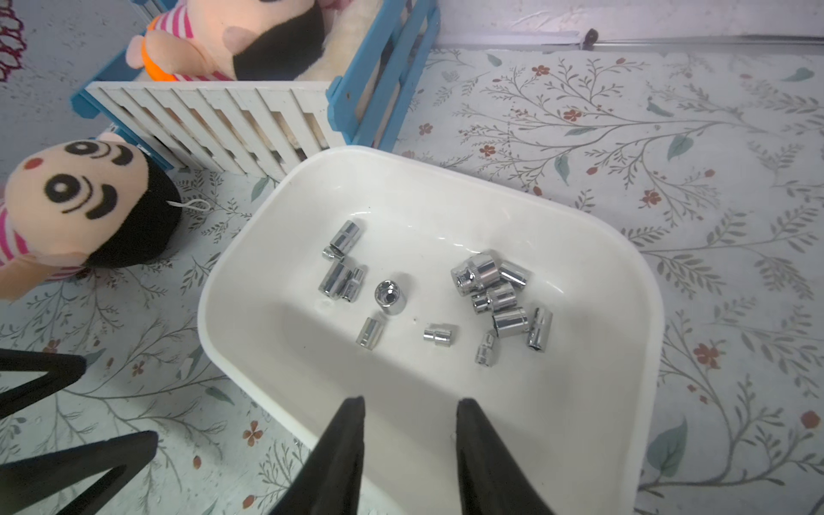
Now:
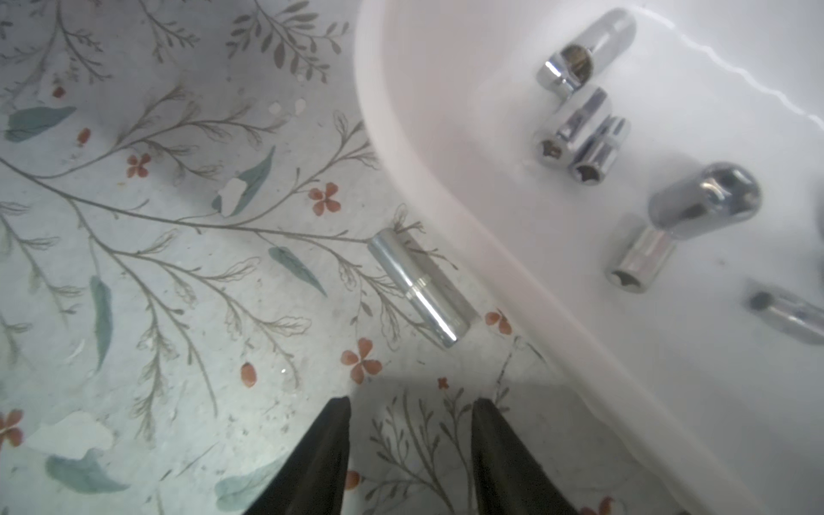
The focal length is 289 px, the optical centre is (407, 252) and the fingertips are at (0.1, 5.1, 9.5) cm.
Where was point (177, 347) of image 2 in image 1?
[160, 461]
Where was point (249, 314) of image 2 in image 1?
[196, 429]
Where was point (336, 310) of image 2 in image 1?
[239, 411]
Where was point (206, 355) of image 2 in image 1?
[175, 460]
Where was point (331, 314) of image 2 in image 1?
[237, 414]
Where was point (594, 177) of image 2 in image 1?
[350, 300]
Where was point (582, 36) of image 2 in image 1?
[333, 239]
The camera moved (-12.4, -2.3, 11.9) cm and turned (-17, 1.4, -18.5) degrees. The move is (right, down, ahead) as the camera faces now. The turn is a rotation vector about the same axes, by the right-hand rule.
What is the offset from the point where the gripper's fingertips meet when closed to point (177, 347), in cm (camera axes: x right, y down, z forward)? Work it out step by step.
In image 1: (160, 461)
Lens distortion: small, but non-square pixels can throw off triangulation
Depth ~ 11.4 cm
Right of the camera ~ -9.1 cm
Down from the camera ~ 3.5 cm
From the fingertips = (right, down, depth) - fingertips = (-9.1, 3.5, 11.4) - (0.1, 5.1, 9.5) = (-9.2, -1.6, 1.9) cm
Between the fingers? no
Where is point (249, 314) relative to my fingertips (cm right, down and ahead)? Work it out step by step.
In image 1: (196, 429)
Lens distortion: small
Without the rotation = (196, 429) rotated by (17, -1.4, 18.5) degrees = (176, 262)
Disparity in x = 176 - 249 = -73 px
Pixels from centre = 176 - 407 = -231 px
Depth = (focal length * move right - pixels from centre * move ahead) / disparity = (289 * (-12.4) - (-231) * 11.9) / (-73) = (-3583.6 - (-2748.9)) / (-73) = -834.7 / (-73) = 11.4 cm
Right of the camera ~ -6.3 cm
Down from the camera ~ 2.3 cm
From the fingertips = (right, down, depth) - fingertips = (-6.3, 2.3, 11.4) - (0.1, 5.1, 9.5) = (-6.4, -2.8, 1.9) cm
Between the fingers? no
